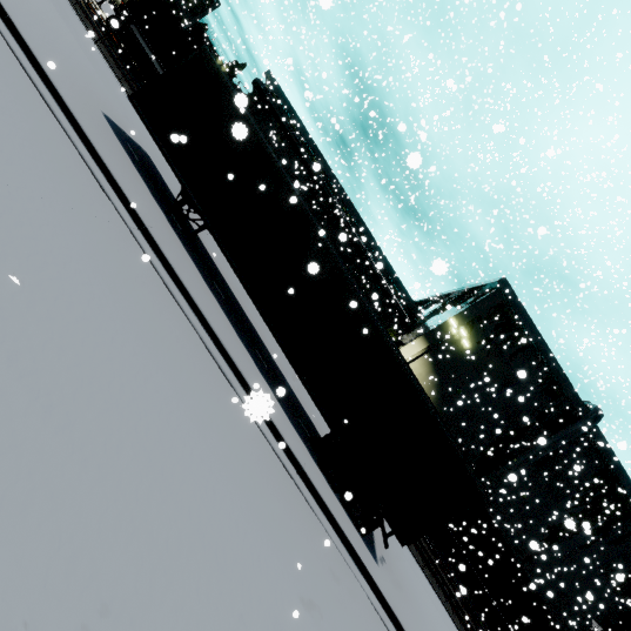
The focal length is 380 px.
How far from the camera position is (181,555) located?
416 centimetres

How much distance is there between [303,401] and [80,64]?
44.2 feet

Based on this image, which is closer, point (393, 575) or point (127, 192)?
point (127, 192)

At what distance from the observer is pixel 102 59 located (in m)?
18.2

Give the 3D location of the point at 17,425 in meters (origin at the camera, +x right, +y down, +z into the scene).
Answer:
(-2.63, 0.98, 3.34)

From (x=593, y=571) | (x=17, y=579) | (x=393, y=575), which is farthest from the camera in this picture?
(x=593, y=571)

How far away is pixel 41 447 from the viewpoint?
341 centimetres

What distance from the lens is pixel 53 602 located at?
8.99 ft

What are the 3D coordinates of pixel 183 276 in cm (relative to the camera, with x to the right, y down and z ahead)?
(-320, -92, 928)

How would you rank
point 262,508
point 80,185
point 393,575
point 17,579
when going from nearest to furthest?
point 17,579 → point 262,508 → point 80,185 → point 393,575

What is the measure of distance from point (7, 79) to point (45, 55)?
2.92m

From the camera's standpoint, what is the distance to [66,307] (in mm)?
4953

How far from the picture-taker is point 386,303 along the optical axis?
132ft

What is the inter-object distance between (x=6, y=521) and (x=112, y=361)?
8.41 ft

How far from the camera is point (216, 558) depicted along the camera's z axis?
4.67 m

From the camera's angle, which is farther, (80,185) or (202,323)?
(202,323)

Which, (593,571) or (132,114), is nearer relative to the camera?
(132,114)

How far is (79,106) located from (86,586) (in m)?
10.8

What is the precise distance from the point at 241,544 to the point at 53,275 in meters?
4.55

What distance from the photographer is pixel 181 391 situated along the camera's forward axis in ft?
21.1

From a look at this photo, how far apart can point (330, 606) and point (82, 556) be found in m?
5.46

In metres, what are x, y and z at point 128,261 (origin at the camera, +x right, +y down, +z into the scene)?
(-3.71, -1.06, 7.62)

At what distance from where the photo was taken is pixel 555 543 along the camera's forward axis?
29.3 metres
